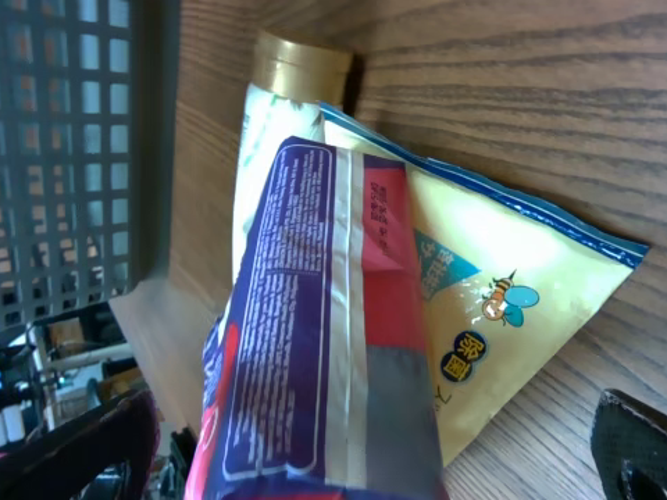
### Relative to the TCP, is the snack packet at pixel (x=523, y=270) off to the right?
yep

### What advance is still needed to bring the fingertips level with the snack packet at pixel (x=523, y=270)?
approximately 66 millimetres

